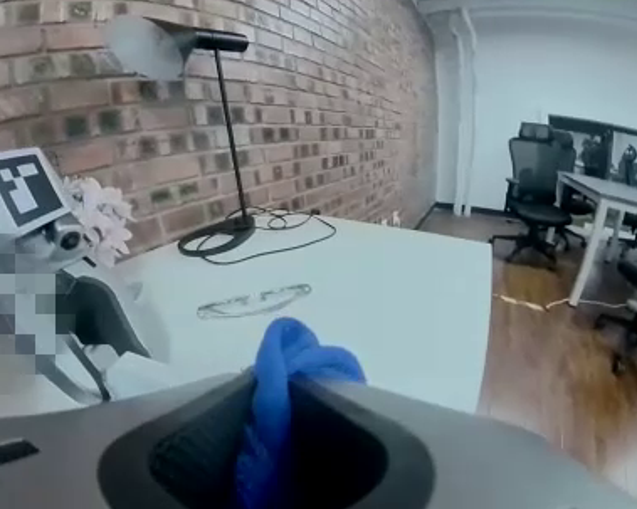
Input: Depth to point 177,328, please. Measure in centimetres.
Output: 26.6 centimetres.
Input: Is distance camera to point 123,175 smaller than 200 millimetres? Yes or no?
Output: No.
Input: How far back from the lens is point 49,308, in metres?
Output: 0.118 metres.
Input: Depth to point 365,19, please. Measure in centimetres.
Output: 108.6 centimetres.
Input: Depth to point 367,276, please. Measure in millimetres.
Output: 383 millimetres.
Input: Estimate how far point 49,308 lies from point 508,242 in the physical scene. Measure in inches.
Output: 125.1 inches.
